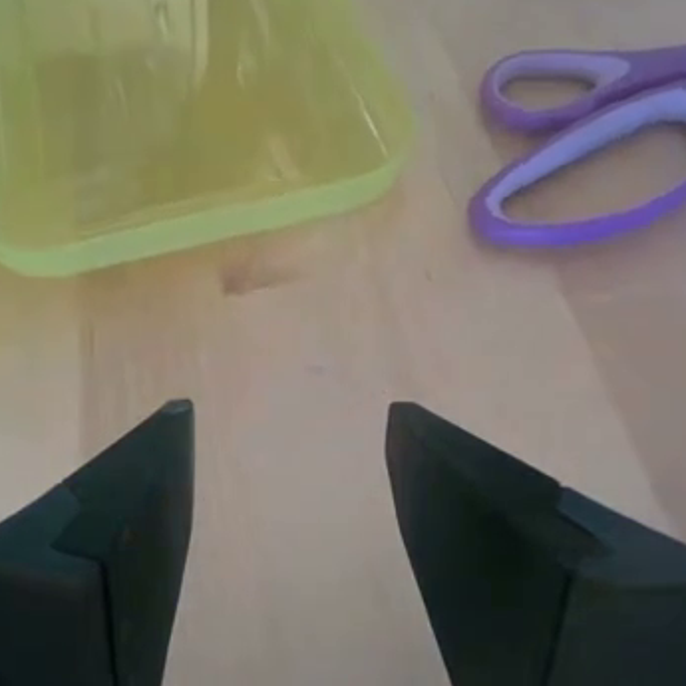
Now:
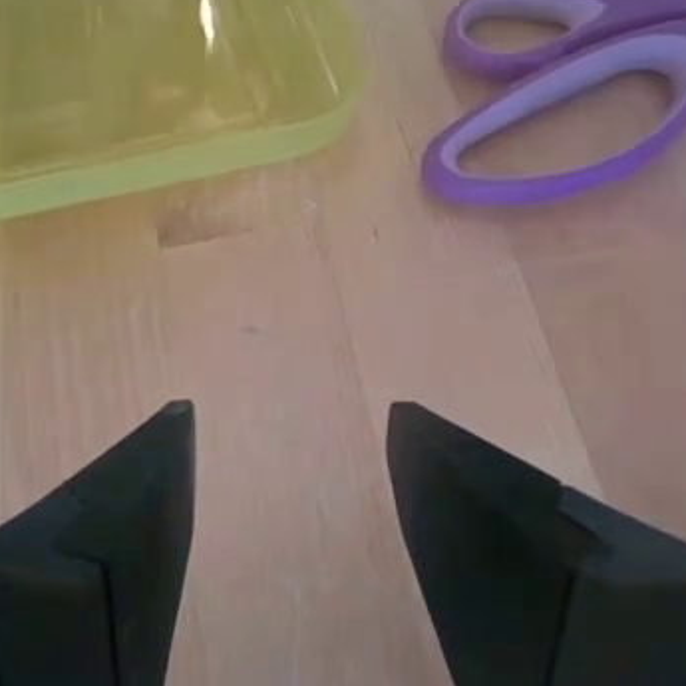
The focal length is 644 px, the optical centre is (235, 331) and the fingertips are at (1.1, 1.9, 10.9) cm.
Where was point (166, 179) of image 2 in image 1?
[227, 233]
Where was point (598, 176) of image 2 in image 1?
[636, 218]
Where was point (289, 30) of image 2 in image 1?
[334, 96]
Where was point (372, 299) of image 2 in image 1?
[429, 336]
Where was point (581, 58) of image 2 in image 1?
[612, 112]
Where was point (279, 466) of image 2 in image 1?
[342, 494]
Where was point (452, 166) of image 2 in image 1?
[498, 213]
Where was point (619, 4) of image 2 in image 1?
[642, 63]
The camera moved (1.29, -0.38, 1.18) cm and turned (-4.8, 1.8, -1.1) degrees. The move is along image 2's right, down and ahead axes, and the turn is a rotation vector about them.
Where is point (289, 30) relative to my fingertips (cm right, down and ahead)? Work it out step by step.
In image 1: (334, 96)
Lens distortion: small
Without the rotation = (334, 96) rotated by (4.8, -1.8, 1.1) degrees = (322, 36)
Parallax in x = 322 − 289 = 33 px
Pixels from centre = 322 − 235 = 87 px
Depth = (focal length × move right − pixels from centre × move ahead) / parallax = (644 × 1.29 − 87 × 1.18) / 33 = (830.76 − 102.66) / 33 = 728.1 / 33 = 22.1 cm
Right of the camera = (x − centre x) × depth / focal length = (289 − 235) × 22.1 / 644 = 1.9 cm
Down from the camera = (y − centre y) × depth / focal length = (30 − 331) × 22.1 / 644 = -10.3 cm
Offset = (right, down, depth) − fingertips = (1.9, -10.3, 22.1) − (1.1, 1.9, 10.9) = (0.8, -12.2, 11.2) cm
Would the fingertips close on that exact spot? no
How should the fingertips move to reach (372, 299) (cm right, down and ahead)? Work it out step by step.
In image 1: (429, 336)
Lens distortion: small
Without the rotation = (429, 336) rotated by (4.8, -1.8, 1.1) degrees = (408, 286)
Parallax in x = 408 − 372 = 36 px
Pixels from centre = 408 − 235 = 173 px
Depth = (focal length × move right − pixels from centre × move ahead) / parallax = (644 × 1.29 − 173 × 1.18) / 36 = (830.76 − 204.14) / 36 = 626.62 / 36 = 17.4 cm
Right of the camera = (x − centre x) × depth / focal length = (372 − 235) × 17.4 / 644 = 3.7 cm
Down from the camera = (y − centre y) × depth / focal length = (299 − 331) × 17.4 / 644 = -0.9 cm
Offset = (right, down, depth) − fingertips = (3.7, -0.9, 17.4) − (1.1, 1.9, 10.9) = (2.6, -2.8, 6.5) cm
Would the fingertips close on that exact spot? no
